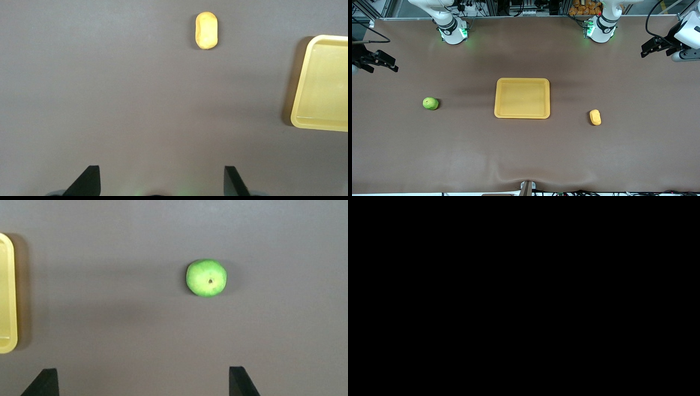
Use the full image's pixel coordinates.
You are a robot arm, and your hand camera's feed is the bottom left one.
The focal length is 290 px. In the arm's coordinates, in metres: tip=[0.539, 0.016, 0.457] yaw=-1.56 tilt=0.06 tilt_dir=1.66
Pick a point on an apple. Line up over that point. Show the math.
Apple: pixel (206, 278)
Spot straight below the gripper: (169, 269)
Gap right in the picture ≈ 0.072 m
Gap up in the picture ≈ -0.009 m
Picture right, in the arm's axes = (cos(yaw), sin(yaw)) = (cos(-1.56), sin(-1.56)) = (0.011, -1.000)
Picture up, in the arm's axes = (-sin(yaw), cos(yaw)) = (1.000, 0.011)
Move = gap right · picture right + gap up · picture up = 0.072 · (0.011, -1.000) + (-0.009) · (1.000, 0.011) = (-0.008, -0.072) m
Target = tip + move = (0.539, 0.016) + (-0.008, -0.072) = (0.531, -0.056) m
Distance to move = √((-0.008)² + (-0.072)²) = 0.072 m
Lined up before moving (within 0.02 m)? 0.072 ≥ 0.02, so no
